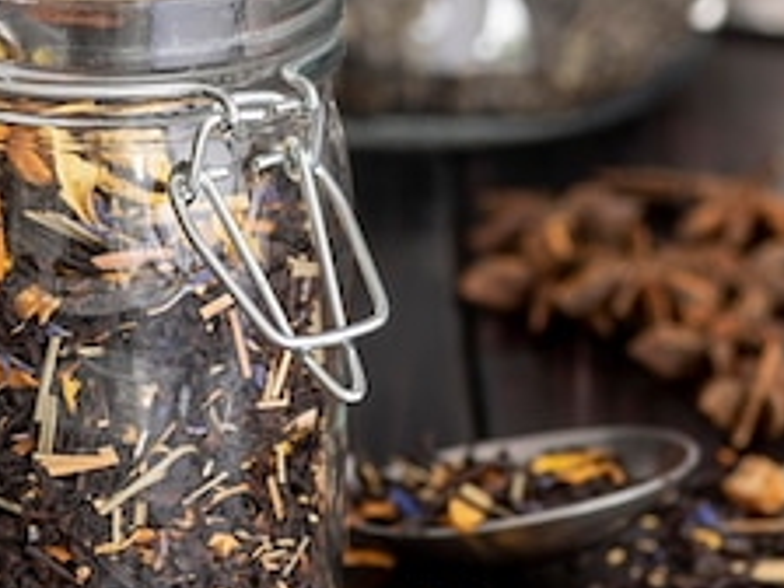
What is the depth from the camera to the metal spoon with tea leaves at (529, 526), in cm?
79.4
